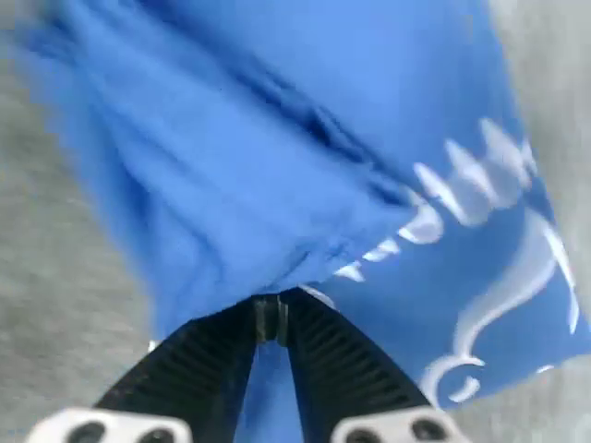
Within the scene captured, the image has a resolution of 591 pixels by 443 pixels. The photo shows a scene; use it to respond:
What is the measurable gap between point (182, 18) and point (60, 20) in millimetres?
32

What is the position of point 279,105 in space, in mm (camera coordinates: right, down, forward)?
(-7, -32, 115)

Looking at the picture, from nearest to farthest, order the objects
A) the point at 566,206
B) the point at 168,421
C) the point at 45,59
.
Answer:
the point at 168,421 < the point at 45,59 < the point at 566,206

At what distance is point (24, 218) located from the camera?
0.134 metres

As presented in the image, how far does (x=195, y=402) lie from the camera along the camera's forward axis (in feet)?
0.269

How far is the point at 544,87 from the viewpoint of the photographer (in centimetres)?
12.3

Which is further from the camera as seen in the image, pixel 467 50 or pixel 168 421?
pixel 467 50

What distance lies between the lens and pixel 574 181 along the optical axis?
0.135 meters

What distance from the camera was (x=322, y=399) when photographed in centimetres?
8.5

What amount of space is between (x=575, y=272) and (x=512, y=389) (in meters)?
0.055

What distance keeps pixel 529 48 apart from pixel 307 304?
0.318 ft

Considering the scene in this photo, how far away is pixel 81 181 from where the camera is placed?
0.129 meters

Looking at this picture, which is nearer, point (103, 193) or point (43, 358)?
point (103, 193)

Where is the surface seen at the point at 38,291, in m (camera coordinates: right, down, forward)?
(-0.092, 0.024, 0.144)

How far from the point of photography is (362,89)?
0.374 ft

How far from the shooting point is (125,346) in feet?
0.508

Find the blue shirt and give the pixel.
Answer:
(305,165)
